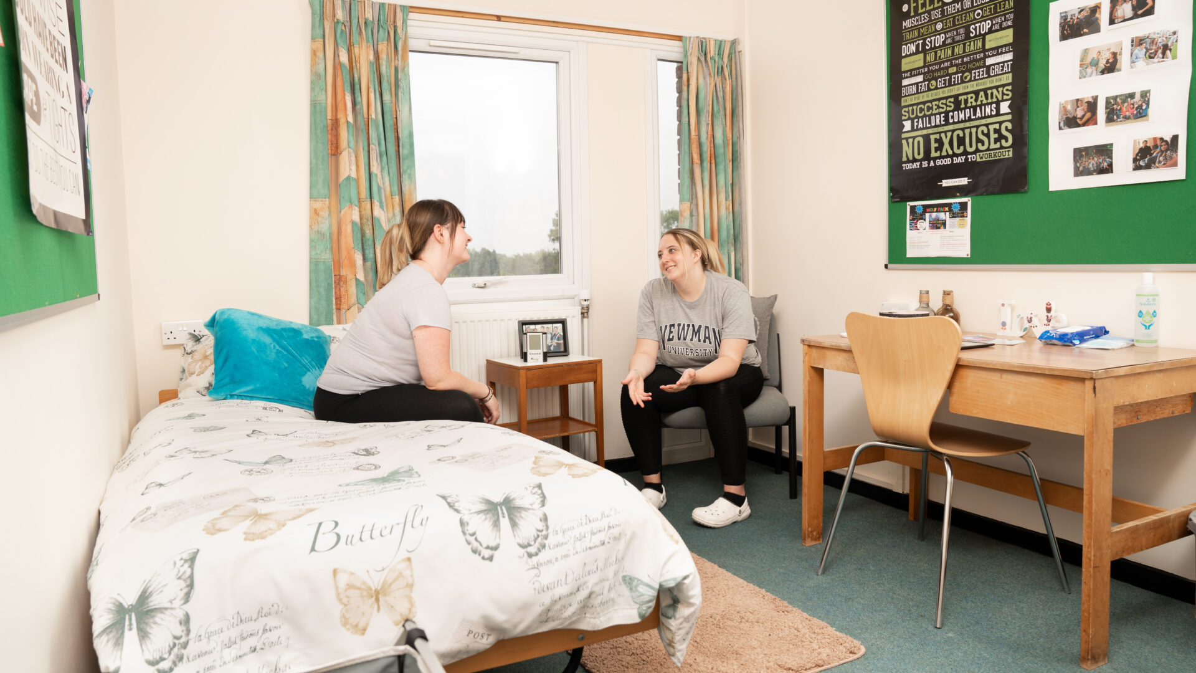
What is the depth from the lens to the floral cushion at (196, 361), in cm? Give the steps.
Edges: (194, 331), (191, 397)
True size across the view: about 23.4 cm
Size in pixels = sqrt((194 - 191)^2 + (397 - 331)^2) = 66 px
Focal length: about 740 px
Distance = focal length * true size / size in pixels = 740 * 23.4 / 66 = 262.4 cm
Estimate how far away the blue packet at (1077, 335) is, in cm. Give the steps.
Edges: (1037, 337), (1108, 332)
True size across the view: about 20.9 cm
Size in pixels = sqrt((1108 - 1037)^2 + (337 - 332)^2) = 71 px
Distance = focal length * true size / size in pixels = 740 * 20.9 / 71 = 217.8 cm
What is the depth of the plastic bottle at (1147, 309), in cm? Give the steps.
Edges: (1149, 272), (1145, 346)
True size across the view: about 20.8 cm
Size in pixels = sqrt((1149 - 1145)^2 + (346 - 272)^2) = 74 px
Distance = focal length * true size / size in pixels = 740 * 20.8 / 74 = 208.0 cm
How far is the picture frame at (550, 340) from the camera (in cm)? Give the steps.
Edges: (518, 339), (568, 339)
True size across the view: about 23.4 cm
Size in pixels = 568 - 518 = 50 px
Distance = focal length * true size / size in pixels = 740 * 23.4 / 50 = 346.3 cm
